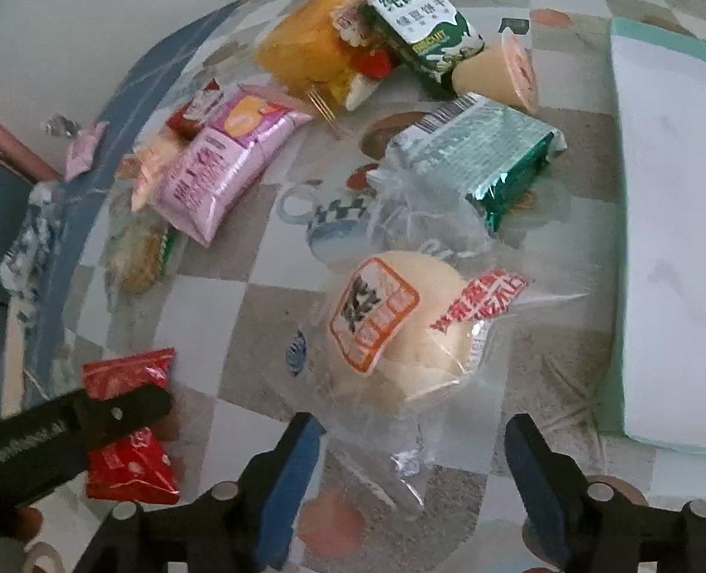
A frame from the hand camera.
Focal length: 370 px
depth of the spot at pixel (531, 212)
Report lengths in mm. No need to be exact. 145 millimetres from the camera.
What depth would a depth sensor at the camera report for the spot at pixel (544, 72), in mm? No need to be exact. The camera is 172 millimetres from the spot at pixel (544, 72).
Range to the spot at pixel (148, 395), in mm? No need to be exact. Roughly 156 millimetres.
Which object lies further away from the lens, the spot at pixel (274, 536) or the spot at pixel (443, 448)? The spot at pixel (443, 448), I'd say.
